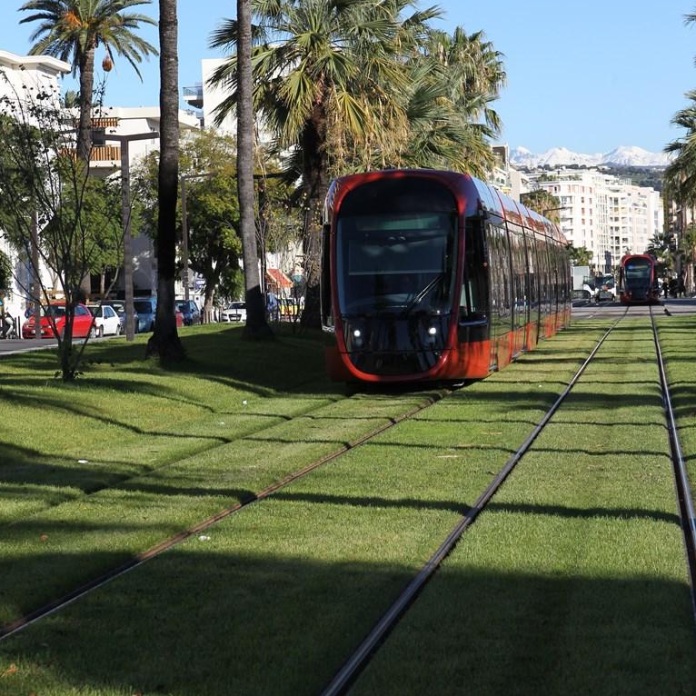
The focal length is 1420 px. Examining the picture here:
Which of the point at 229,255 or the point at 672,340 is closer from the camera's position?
the point at 672,340

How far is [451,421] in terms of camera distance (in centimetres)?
1795

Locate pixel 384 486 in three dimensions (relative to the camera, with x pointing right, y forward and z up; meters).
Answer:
(0.32, 12.21, -1.19)

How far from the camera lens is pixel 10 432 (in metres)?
16.4

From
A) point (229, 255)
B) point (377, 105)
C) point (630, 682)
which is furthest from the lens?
point (229, 255)

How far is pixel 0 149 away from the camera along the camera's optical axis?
26665 millimetres

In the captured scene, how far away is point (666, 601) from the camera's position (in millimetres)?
7689

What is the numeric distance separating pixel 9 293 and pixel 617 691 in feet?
190

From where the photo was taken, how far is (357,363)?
73.2ft

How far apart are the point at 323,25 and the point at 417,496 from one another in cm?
2473

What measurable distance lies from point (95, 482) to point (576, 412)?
25.1 feet

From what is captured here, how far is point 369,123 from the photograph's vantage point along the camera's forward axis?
33778 millimetres

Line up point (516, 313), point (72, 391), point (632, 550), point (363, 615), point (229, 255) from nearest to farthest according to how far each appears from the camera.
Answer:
1. point (363, 615)
2. point (632, 550)
3. point (72, 391)
4. point (516, 313)
5. point (229, 255)

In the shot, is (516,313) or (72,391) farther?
(516,313)

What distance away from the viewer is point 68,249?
2068 centimetres

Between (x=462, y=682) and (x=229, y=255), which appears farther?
(x=229, y=255)

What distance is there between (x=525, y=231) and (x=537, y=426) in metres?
15.9

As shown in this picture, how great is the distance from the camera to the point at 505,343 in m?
26.5

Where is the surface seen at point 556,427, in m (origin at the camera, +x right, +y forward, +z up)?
(2.47, 16.86, -0.94)

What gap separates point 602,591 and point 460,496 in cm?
359

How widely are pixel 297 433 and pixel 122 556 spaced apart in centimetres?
773

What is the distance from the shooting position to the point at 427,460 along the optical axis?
14.0 metres

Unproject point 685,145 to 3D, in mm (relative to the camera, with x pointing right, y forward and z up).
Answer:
(14295, 60316, 8561)
